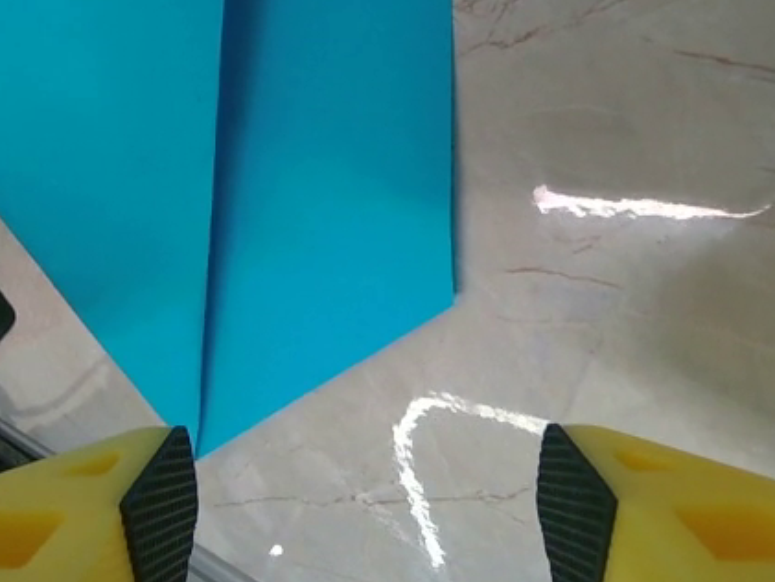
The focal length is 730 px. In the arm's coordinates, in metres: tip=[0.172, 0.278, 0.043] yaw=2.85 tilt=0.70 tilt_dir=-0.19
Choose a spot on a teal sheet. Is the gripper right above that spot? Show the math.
Teal sheet: at (295, 221)
Going straight down, the gripper lands at: (504, 321)
Error right in the image ≈ -0.042 m
Error up in the image ≈ 0.004 m
Image right, in the arm's axes = (cos(yaw), sin(yaw)) = (cos(2.85), sin(2.85)) = (-0.958, 0.287)
Image up, in the arm's axes = (-sin(yaw), cos(yaw)) = (-0.287, -0.958)
Move = error right × image right + error up × image up = -0.042 × (-0.958, 0.287) + 0.004 × (-0.287, -0.958) = (0.039, -0.016) m
New position = tip + move = (0.172, 0.278) + (0.039, -0.016) = (0.211, 0.262) m
Distance to move = √(0.039² + (-0.016)²) = 0.042 m
Lined up (within 0.02 m)? 0.042 ≥ 0.02, so no
